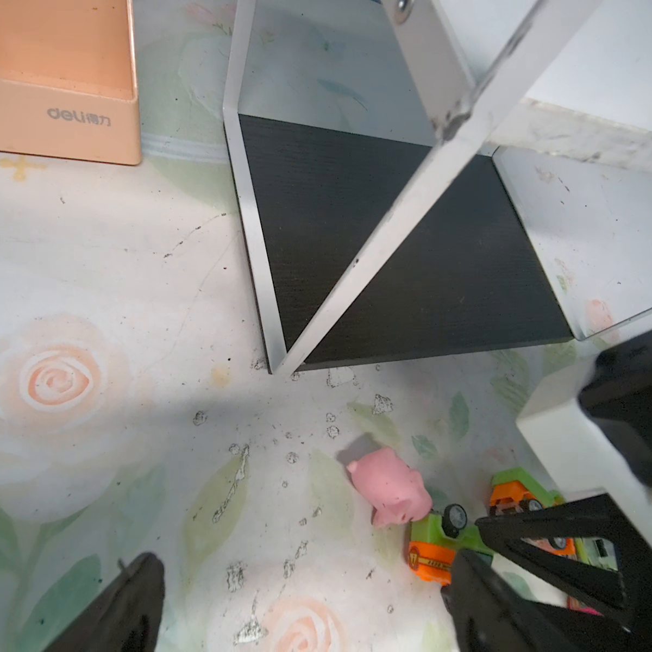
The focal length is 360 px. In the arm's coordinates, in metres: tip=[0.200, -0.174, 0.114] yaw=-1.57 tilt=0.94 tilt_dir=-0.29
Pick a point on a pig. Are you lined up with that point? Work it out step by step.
Pig: at (388, 481)
Where the gripper would land if lowered straight down: (229, 540)
Offset right in the picture: about 0.085 m
Offset up in the picture: about 0.027 m
Picture right, in the arm's axes = (cos(yaw), sin(yaw)) = (cos(-1.57), sin(-1.57)) = (0.001, -1.000)
Picture up, in the arm's axes = (-sin(yaw), cos(yaw)) = (1.000, 0.001)
Move = offset right * picture right + offset up * picture up = 0.085 * (0.001, -1.000) + 0.027 * (1.000, 0.001) = (0.027, -0.085) m
New position = tip + move = (0.200, -0.174) + (0.027, -0.085) = (0.227, -0.259) m
Distance to move = sqrt(0.027^2 + (-0.085)^2) = 0.089 m
Lined up (within 0.02 m)? 0.089 >= 0.02, so no
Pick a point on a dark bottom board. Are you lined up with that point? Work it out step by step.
Dark bottom board: at (460, 293)
Where the gripper would land if lowered straight down: (229, 540)
Offset right in the picture: about 0.168 m
Offset up in the picture: about 0.164 m
Picture right, in the arm's axes = (cos(yaw), sin(yaw)) = (cos(-1.57), sin(-1.57)) = (0.001, -1.000)
Picture up, in the arm's axes = (-sin(yaw), cos(yaw)) = (1.000, 0.001)
Move = offset right * picture right + offset up * picture up = 0.168 * (0.001, -1.000) + 0.164 * (1.000, 0.001) = (0.164, -0.168) m
New position = tip + move = (0.200, -0.174) + (0.164, -0.168) = (0.364, -0.342) m
Distance to move = sqrt(0.164^2 + (-0.168)^2) = 0.235 m
Lined up (within 0.02 m)? 0.235 >= 0.02, so no
